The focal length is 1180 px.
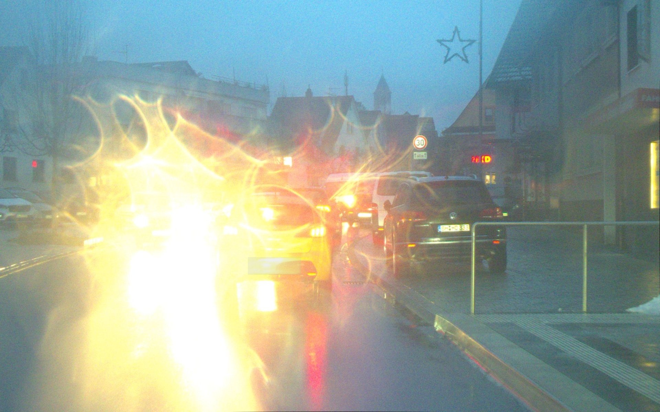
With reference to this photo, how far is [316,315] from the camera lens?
16.3m

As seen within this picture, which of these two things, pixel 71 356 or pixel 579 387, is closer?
pixel 579 387

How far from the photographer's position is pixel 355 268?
16206 millimetres

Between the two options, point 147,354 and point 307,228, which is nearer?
point 147,354

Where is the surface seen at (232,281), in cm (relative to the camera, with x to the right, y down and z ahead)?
(-131, 110, 1629)

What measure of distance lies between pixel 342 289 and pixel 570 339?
19.0 feet

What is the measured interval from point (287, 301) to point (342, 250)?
1095 mm

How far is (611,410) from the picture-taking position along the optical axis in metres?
7.40

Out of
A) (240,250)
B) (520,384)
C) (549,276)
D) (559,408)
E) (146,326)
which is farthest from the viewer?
(549,276)

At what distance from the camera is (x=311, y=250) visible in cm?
1639

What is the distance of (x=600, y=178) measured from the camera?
32427 mm

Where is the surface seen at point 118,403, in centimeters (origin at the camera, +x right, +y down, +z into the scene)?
(-146, 140, 822)

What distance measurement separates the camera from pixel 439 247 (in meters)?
19.6

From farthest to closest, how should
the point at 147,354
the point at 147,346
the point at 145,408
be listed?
the point at 147,346 → the point at 147,354 → the point at 145,408

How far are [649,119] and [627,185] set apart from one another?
27.0 ft

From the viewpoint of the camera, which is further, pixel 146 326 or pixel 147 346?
pixel 146 326

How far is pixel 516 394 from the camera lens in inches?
349

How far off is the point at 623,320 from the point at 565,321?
2.51ft

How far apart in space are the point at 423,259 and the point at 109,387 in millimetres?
11189

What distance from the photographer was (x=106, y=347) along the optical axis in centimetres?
1131

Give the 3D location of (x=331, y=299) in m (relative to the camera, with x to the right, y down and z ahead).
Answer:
(0.06, 1.34, 16.29)

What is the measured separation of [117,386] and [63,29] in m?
26.2

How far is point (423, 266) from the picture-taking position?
20.0m
